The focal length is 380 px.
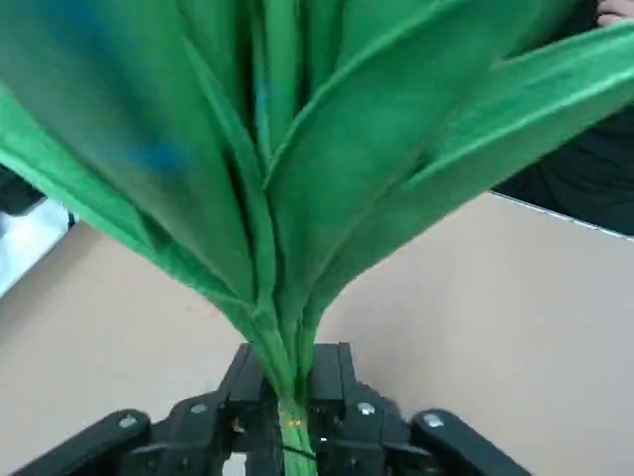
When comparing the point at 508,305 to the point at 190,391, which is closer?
the point at 190,391

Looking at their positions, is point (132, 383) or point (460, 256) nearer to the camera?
point (132, 383)

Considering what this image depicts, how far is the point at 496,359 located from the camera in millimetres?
446

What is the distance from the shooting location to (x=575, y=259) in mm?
543

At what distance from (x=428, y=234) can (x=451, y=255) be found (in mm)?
43

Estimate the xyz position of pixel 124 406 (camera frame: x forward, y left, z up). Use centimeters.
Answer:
(38.4, 19.8, -16.6)

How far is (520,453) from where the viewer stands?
38.8cm

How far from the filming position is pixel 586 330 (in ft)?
1.567

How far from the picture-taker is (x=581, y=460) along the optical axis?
0.389 metres

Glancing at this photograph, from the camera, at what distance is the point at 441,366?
1.427 feet

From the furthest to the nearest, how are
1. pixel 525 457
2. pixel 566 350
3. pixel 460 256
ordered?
pixel 460 256, pixel 566 350, pixel 525 457

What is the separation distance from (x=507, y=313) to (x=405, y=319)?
135 mm

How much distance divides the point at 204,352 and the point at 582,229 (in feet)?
1.877

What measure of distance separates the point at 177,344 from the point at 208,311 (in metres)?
0.049

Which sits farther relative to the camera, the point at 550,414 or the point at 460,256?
the point at 460,256

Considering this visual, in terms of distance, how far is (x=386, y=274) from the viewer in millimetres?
502

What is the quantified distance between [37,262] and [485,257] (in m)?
0.586

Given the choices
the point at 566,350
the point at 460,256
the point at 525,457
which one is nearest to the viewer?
the point at 525,457

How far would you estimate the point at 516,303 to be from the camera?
49.3cm

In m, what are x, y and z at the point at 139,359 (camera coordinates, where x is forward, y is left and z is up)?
(0.413, 0.196, -0.127)

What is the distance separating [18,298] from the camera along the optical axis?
1.457ft

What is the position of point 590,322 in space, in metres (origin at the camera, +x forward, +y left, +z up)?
(0.485, -0.346, -0.103)

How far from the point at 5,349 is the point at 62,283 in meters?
0.088
